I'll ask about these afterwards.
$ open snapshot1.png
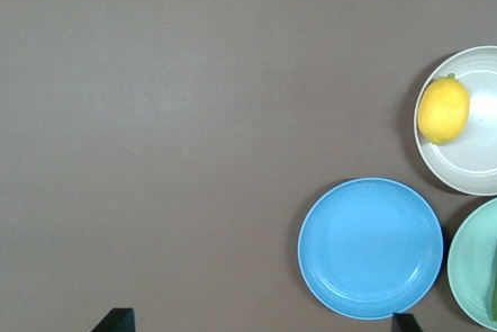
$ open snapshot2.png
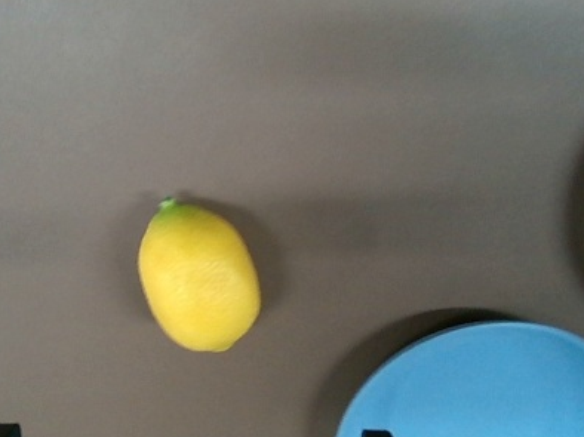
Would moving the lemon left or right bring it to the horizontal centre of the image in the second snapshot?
right
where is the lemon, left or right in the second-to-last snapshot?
right
